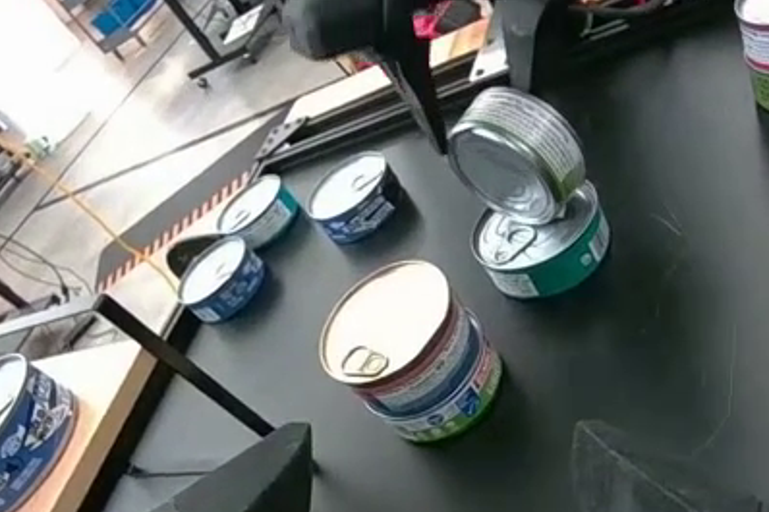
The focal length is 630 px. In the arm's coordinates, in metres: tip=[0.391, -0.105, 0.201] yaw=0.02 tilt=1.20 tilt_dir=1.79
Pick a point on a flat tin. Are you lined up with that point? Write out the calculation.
Flat tin: pixel (541, 254)
Where the gripper would land if lowered straight down: below the picture
Error right in the picture ≈ 0.011 m
Error up in the picture ≈ 0.246 m
Picture right, in the arm's axes = (cos(yaw), sin(yaw)) = (cos(0.02), sin(0.02)) = (1.000, 0.020)
Picture up, in the arm's axes = (-sin(yaw), cos(yaw)) = (-0.020, 1.000)
Move = error right · picture right + error up · picture up = 0.011 · (1.000, 0.020) + 0.246 · (-0.020, 1.000) = (0.006, 0.246) m
Target = tip + move = (0.391, -0.105) + (0.006, 0.246) = (0.397, 0.141) m
Length of the move = √(0.006² + 0.246²) = 0.246 m
Lined up (within 0.02 m)? 0.246 ≥ 0.02, so no
